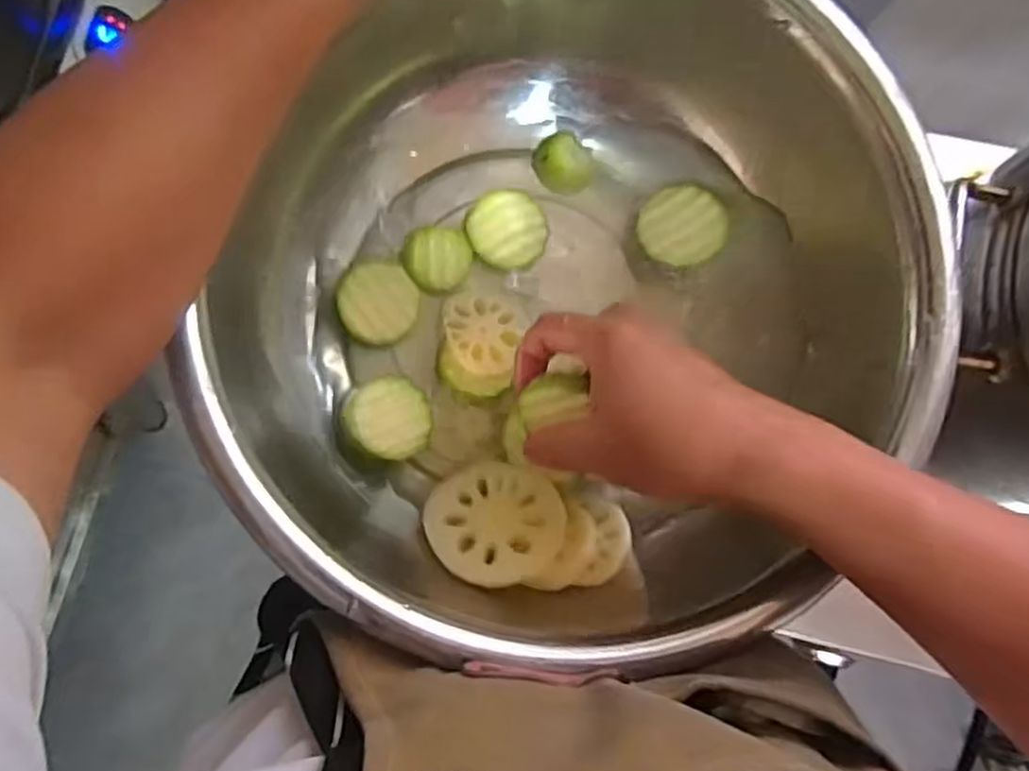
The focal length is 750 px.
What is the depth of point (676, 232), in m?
0.445
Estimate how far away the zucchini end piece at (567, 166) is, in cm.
46.3
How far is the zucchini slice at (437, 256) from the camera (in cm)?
44.6
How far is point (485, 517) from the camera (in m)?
0.409
